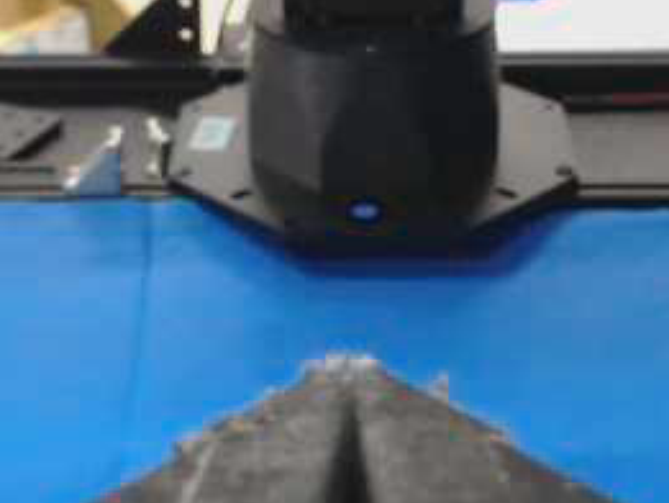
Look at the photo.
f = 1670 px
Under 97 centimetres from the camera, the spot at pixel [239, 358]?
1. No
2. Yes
2
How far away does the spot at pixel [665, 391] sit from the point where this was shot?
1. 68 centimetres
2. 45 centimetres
1
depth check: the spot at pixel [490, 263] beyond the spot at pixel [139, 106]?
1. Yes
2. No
2
